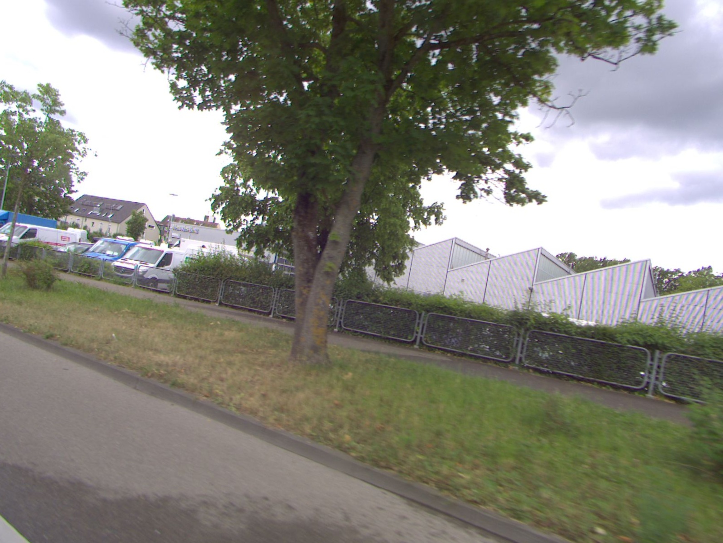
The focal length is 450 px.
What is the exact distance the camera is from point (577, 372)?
918 cm

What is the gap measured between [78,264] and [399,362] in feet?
64.4

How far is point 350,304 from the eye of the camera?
12.5 meters

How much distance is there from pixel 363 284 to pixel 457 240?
3634 cm

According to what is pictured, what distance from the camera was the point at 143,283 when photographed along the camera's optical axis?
17612 mm

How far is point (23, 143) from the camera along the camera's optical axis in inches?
473

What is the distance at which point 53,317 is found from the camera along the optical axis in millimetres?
8027

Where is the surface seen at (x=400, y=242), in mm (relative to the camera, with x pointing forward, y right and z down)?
(12157, 1059, -761)

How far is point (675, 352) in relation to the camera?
8.35 metres

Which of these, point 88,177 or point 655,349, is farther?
point 88,177

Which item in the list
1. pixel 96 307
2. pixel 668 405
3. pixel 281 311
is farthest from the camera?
pixel 281 311

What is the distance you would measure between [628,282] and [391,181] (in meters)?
36.4

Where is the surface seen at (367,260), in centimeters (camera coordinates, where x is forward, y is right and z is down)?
(1422, 18, -32)

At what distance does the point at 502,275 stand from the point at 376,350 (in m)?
38.1

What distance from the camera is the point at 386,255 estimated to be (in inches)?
590

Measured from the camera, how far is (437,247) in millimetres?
48540

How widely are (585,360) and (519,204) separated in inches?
136

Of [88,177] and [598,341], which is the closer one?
[598,341]

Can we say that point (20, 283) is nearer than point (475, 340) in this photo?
No

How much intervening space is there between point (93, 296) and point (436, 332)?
27.1ft

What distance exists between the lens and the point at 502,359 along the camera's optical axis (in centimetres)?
1014

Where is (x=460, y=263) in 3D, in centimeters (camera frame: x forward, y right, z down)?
(4961, 1111, -86)

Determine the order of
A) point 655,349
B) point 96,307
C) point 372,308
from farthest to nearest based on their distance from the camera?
1. point 372,308
2. point 96,307
3. point 655,349
